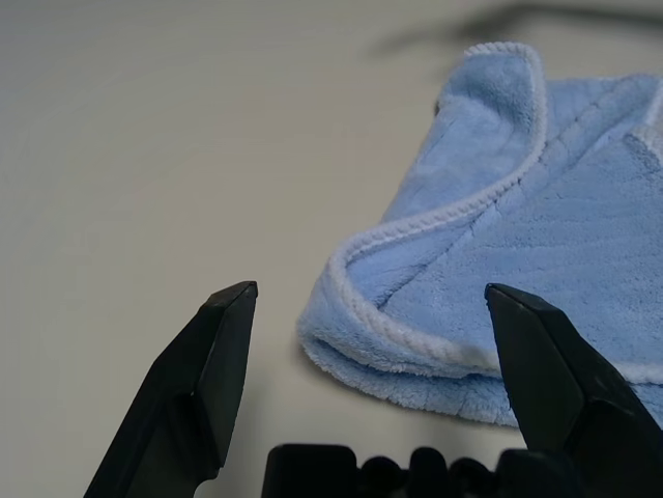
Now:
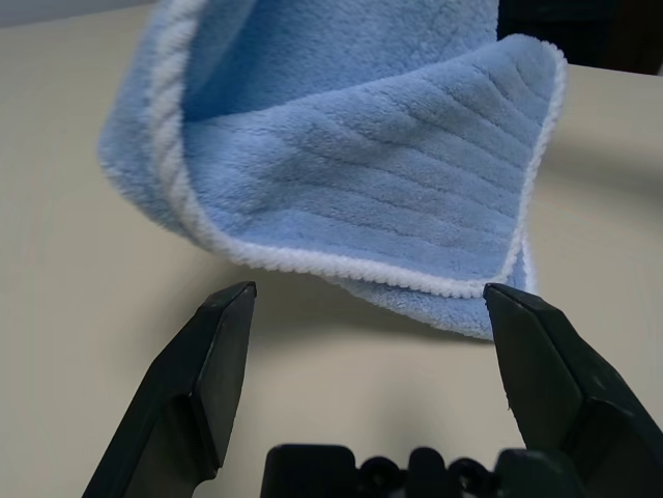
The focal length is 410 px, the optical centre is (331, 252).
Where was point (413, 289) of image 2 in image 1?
moved
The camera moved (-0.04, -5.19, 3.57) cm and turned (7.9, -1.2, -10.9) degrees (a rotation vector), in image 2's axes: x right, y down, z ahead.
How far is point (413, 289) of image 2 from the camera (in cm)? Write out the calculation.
Same point in image 1: it moved, so can't triangulate
Estimated depth ≈ 18.9 cm
